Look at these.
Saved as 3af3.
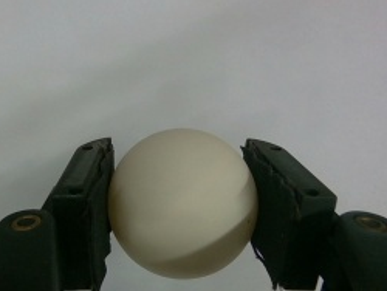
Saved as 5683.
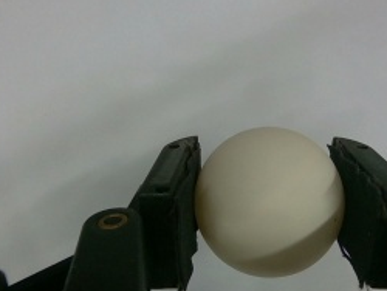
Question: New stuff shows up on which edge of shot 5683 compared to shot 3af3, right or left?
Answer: Left

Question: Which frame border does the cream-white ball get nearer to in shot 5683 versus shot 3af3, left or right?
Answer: Right

